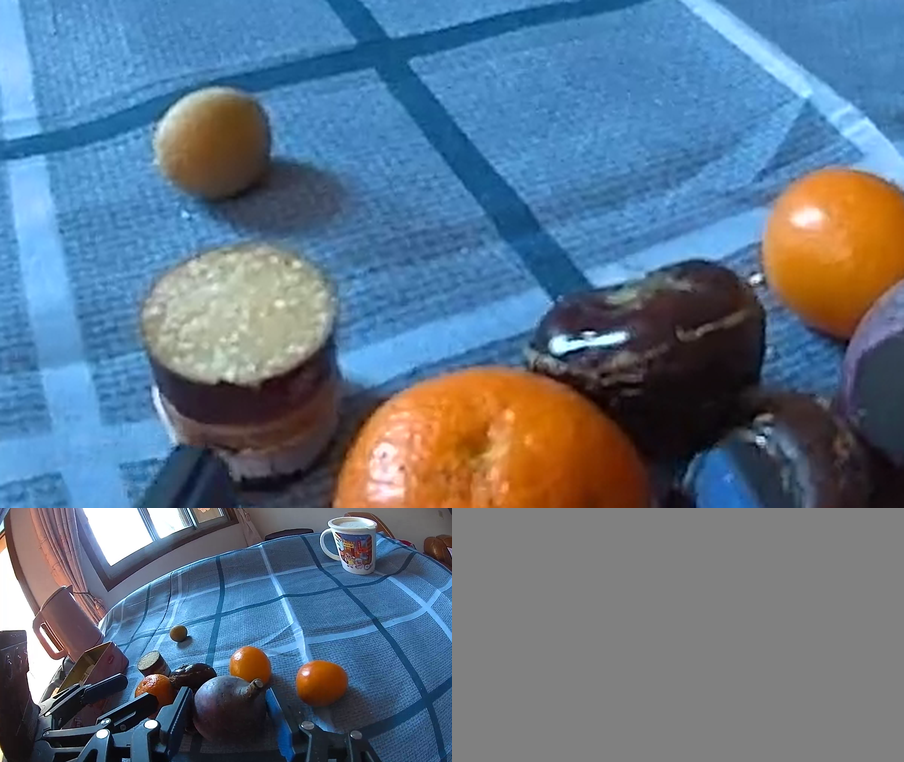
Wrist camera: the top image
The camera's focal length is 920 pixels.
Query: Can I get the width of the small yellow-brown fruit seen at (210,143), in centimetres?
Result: About 2.8 centimetres.
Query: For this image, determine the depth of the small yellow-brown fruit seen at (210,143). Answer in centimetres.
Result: About 20.4 centimetres.
